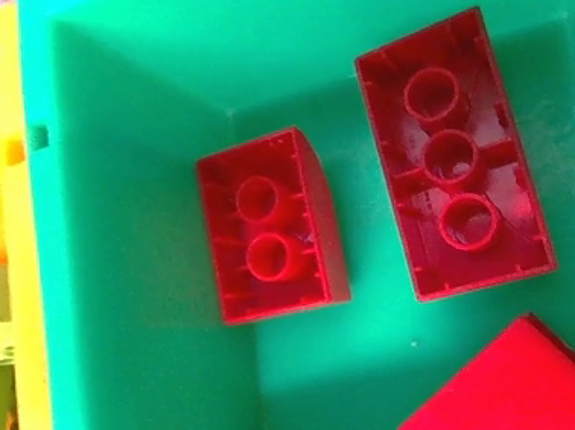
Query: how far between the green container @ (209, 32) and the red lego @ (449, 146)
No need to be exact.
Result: 65 mm
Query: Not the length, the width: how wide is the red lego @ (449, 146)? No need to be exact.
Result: 31 mm
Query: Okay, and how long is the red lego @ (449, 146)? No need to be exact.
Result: 65 mm
